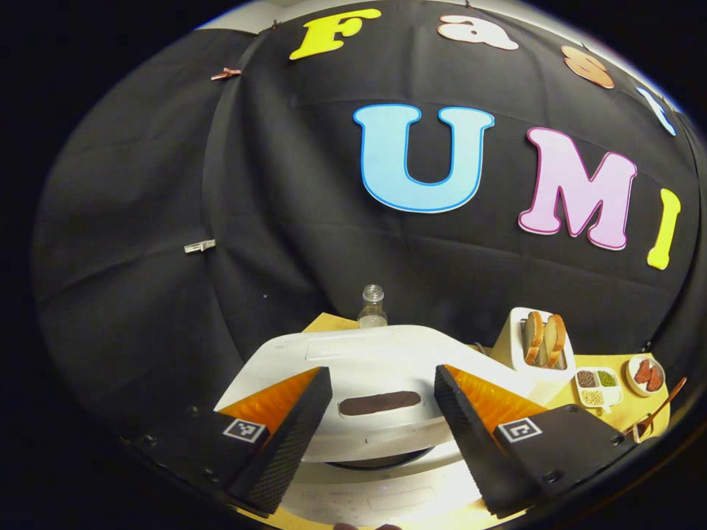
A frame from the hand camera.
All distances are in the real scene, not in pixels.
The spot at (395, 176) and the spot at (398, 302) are 370 mm apart.
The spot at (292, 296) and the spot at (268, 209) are 321 mm apart.
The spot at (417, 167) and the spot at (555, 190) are 340 mm apart.
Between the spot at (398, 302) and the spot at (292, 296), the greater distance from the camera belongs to the spot at (292, 296).
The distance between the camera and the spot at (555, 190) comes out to 374 mm.
